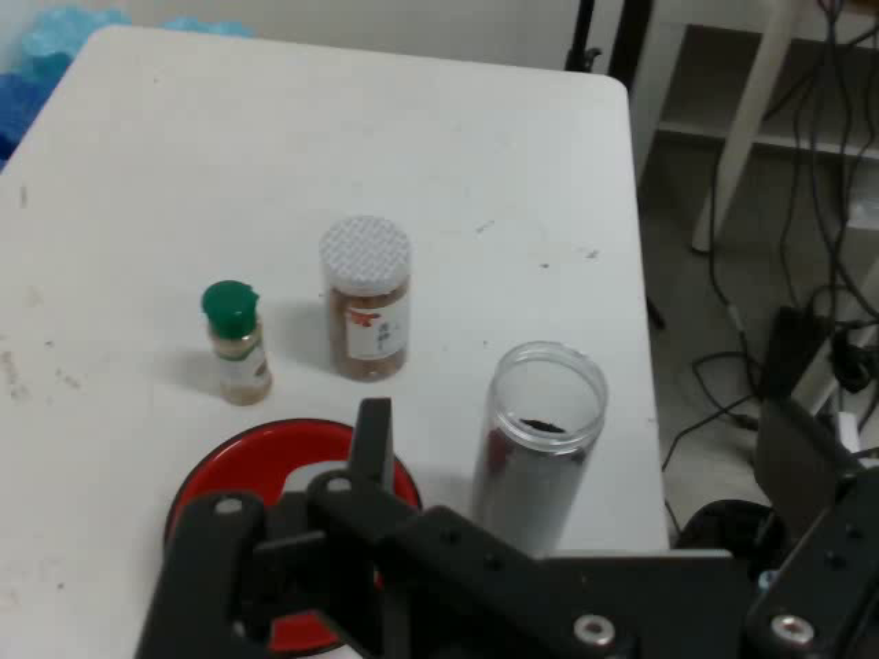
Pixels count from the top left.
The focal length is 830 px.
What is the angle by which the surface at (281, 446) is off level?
around 63 degrees
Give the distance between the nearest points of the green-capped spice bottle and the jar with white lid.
around 5 cm
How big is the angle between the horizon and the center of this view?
around 51 degrees
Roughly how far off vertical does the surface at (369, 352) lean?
around 1 degree
